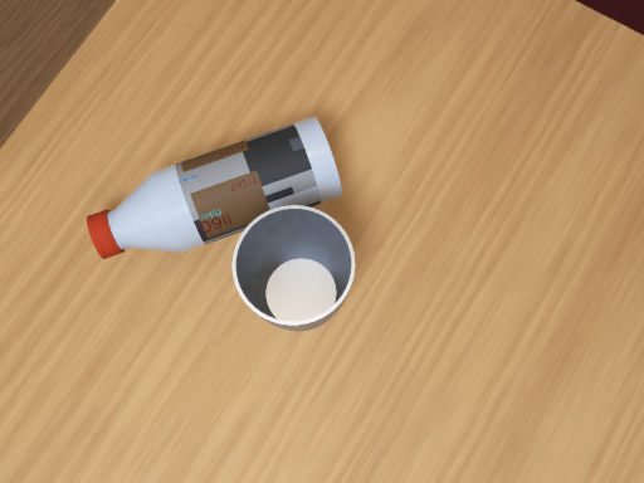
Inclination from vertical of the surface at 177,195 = 86°
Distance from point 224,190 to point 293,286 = 8 centimetres
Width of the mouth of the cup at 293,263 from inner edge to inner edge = 6 centimetres
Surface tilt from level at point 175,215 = 28°
